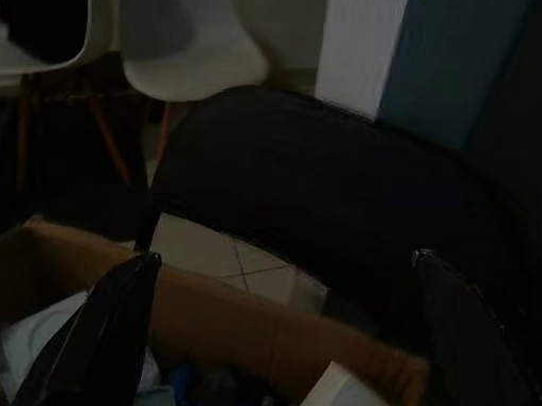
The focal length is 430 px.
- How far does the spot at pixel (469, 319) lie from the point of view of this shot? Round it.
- 9 cm.
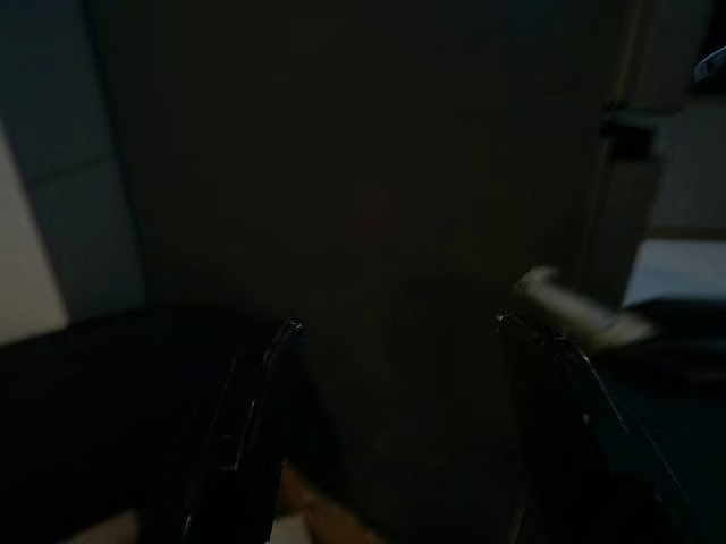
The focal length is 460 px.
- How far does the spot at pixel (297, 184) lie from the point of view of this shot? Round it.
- 47 cm.
